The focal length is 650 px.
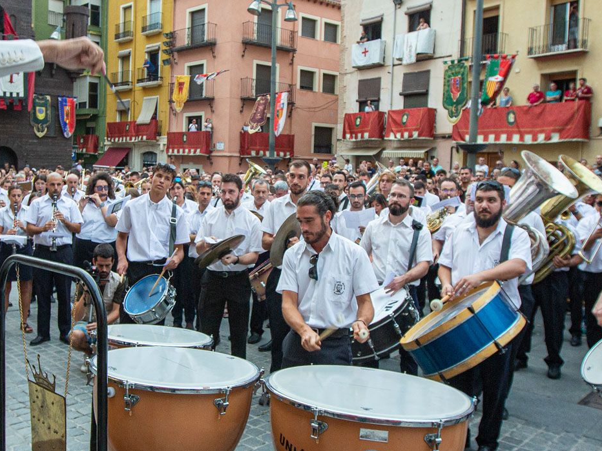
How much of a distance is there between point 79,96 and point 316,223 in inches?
1814

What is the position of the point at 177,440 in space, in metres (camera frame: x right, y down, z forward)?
(-0.58, 1.01, 2.96)

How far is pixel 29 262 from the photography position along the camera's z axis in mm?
3109

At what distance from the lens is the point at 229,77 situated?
119ft

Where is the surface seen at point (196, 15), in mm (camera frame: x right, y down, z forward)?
(-6264, -12448, 38475)

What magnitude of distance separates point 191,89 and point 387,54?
13569 millimetres

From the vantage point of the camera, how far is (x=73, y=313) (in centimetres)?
706

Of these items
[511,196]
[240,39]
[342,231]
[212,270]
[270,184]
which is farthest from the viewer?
[240,39]

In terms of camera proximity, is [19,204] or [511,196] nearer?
[511,196]

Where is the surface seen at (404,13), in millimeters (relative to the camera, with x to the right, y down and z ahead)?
(4504, -9255, 28797)

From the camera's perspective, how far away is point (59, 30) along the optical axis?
4325 centimetres

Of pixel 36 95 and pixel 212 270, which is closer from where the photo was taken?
pixel 212 270

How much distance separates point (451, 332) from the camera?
13.9 feet

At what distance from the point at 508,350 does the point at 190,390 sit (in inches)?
126

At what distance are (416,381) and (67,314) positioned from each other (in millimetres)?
5752

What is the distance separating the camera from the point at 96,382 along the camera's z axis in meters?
2.76

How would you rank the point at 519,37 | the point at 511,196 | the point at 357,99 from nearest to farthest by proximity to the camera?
the point at 511,196 < the point at 519,37 < the point at 357,99

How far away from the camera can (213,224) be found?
7.86 metres

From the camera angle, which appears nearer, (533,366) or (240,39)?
(533,366)

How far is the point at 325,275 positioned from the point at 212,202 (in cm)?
440

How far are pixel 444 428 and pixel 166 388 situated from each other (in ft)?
4.06

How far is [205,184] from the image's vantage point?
11.3 m

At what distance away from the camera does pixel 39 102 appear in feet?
114
